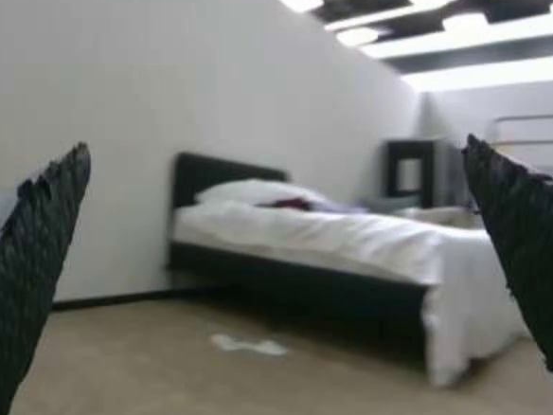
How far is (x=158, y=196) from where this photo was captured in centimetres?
327.6

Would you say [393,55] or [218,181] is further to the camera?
[393,55]

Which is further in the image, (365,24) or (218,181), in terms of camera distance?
(365,24)

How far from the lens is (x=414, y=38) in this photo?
324.43 inches

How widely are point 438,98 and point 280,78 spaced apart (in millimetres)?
3547

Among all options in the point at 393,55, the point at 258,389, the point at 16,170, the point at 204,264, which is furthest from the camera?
the point at 393,55

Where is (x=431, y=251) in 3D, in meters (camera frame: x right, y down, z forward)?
(0.706, 0.146, 2.173)

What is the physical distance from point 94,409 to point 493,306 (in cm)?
207.5

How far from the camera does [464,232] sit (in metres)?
2.426

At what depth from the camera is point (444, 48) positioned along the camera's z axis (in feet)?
26.080

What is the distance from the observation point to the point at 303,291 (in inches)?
104.35

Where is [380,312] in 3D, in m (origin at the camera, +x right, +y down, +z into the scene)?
(0.513, 0.386, 2.363)

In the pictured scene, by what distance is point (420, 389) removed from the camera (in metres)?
2.092

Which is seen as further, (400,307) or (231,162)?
(231,162)

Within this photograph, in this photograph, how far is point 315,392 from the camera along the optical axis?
1943mm

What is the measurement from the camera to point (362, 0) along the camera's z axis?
7969 mm

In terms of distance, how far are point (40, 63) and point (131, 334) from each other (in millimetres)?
1303

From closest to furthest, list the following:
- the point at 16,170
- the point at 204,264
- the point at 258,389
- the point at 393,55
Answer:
the point at 258,389, the point at 16,170, the point at 204,264, the point at 393,55

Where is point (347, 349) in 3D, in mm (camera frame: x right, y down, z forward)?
(384, 571, 2575)

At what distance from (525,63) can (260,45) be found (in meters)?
5.377

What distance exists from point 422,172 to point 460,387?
3.485 metres

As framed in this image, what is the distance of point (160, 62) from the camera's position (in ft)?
10.663

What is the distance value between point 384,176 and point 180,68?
10.400ft
